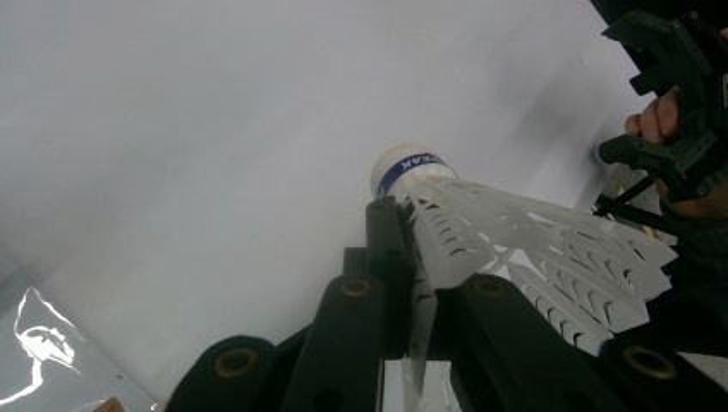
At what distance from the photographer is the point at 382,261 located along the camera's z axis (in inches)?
3.23

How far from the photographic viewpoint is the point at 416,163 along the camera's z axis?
0.152 m

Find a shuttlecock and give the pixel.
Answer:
(515, 239)

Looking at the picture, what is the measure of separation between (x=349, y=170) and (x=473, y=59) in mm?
175

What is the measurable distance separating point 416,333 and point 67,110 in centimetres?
23.8

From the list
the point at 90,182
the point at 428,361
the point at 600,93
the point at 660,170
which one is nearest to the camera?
the point at 428,361

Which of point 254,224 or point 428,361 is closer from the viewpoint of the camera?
point 428,361

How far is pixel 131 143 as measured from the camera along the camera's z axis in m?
0.221

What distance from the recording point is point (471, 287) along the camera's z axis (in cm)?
7.4

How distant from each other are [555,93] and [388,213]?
1.159ft

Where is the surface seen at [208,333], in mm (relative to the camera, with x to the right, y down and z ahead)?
(-91, 75, 217)

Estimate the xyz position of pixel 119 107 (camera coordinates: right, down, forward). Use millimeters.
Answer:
(-147, -59, 222)

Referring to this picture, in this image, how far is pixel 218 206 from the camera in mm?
234

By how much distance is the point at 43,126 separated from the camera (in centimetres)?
20.5

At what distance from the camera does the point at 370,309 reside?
67 mm

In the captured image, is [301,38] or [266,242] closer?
[266,242]

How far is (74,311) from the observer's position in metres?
0.194

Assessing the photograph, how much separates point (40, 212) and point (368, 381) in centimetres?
22.8
